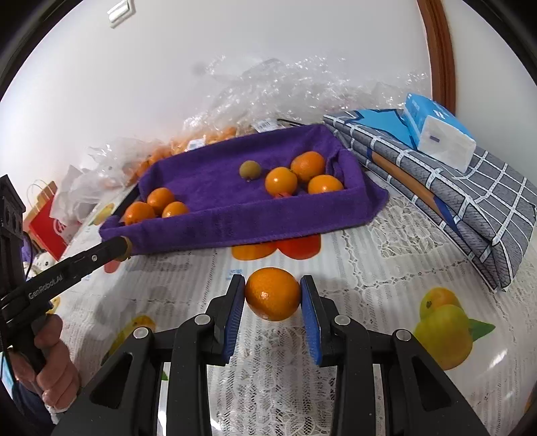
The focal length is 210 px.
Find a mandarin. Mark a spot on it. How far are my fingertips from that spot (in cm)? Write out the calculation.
Where the fingertips would meet: pixel (274, 285), depth ≈ 12.9 cm
Mandarin: pixel (273, 293), depth ≈ 10.4 cm
Ahead = object depth - fingertip depth = 10.4 - 12.9 = -2.5 cm
Right of the fingertips ≈ -0.1 cm
Down from the fingertips ≈ -0.2 cm
Straight-line distance = √(ahead² + right² + down²) = √((-2.5)² + (-0.1)² + (-0.2)²) = 2.5 cm
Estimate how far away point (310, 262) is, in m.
0.16
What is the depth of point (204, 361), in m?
0.06
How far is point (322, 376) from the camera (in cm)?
9.7
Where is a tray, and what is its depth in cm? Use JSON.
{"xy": [235, 225], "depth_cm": 18.2}
